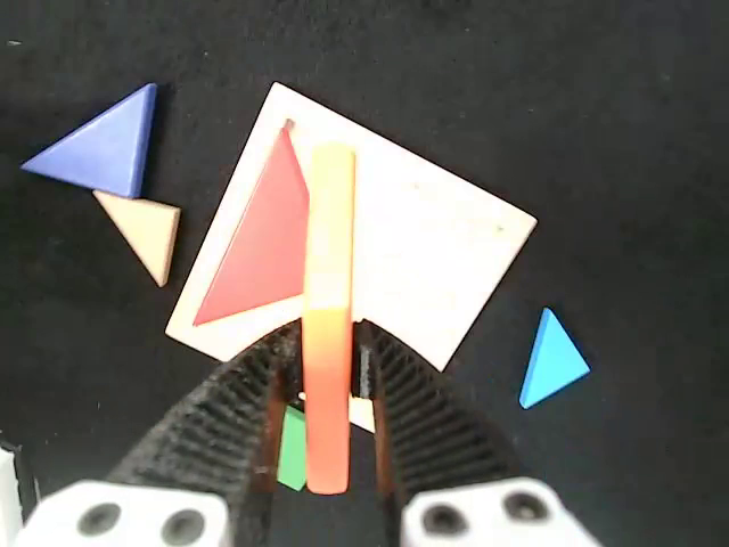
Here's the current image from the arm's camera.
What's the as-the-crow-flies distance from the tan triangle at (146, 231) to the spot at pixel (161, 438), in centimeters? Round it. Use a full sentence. The Euclidean distance from the tan triangle at (146, 231) to the spot at pixel (161, 438) measures 16 centimeters.
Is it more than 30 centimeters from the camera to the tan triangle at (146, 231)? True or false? false
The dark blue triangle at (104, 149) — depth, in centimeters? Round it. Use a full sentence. By my estimate, the dark blue triangle at (104, 149) is 22 centimeters from the camera.
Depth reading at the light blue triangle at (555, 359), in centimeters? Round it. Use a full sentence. The camera is separated from the light blue triangle at (555, 359) by 24 centimeters.
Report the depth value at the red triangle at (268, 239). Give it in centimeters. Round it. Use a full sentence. The depth of the red triangle at (268, 239) is 23 centimeters.
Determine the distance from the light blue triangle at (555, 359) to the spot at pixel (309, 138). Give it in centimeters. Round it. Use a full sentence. From the light blue triangle at (555, 359) to the spot at pixel (309, 138) it is 15 centimeters.
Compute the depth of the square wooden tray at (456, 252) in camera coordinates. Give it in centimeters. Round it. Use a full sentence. The range from the camera to the square wooden tray at (456, 252) is 23 centimeters.
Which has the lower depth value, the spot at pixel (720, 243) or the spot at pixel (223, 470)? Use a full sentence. Comparing how far the spot at pixel (720, 243) and the spot at pixel (223, 470) are from the camera, the nearer is the spot at pixel (223, 470).
